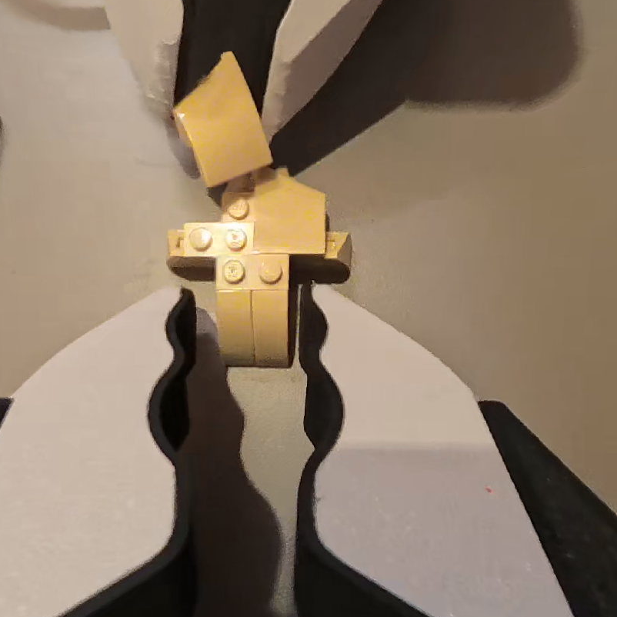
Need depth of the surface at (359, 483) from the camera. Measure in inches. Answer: 3.1
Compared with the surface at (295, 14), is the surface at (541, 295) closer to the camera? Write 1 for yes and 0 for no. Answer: 0
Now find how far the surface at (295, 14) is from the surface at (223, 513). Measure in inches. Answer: 4.2
